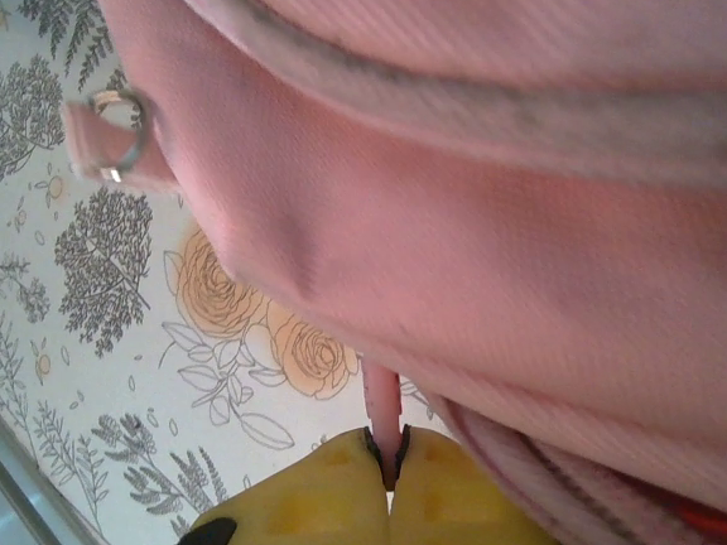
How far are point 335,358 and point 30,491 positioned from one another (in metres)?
0.157

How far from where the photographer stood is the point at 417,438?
0.086m

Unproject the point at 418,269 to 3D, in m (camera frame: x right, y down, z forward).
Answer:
(0.008, 0.000, 0.069)

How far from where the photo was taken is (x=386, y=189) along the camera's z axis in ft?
0.236

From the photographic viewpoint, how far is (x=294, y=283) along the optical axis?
0.077 m

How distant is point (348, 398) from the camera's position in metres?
0.135

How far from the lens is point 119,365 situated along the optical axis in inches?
7.14

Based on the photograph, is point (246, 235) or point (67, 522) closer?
point (246, 235)

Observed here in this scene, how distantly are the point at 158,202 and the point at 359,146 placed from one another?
124 mm

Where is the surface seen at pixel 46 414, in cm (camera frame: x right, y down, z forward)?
(-12.8, 5.7, 20.2)

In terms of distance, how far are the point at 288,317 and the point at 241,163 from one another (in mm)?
75

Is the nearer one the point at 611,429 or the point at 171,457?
the point at 611,429

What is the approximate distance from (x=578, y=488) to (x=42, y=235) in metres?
0.222

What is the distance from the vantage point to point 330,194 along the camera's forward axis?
0.248 feet

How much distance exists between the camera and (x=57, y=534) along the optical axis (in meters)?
0.193

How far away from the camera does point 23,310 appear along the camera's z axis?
0.212 m

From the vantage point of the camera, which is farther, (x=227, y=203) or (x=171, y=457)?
(x=171, y=457)
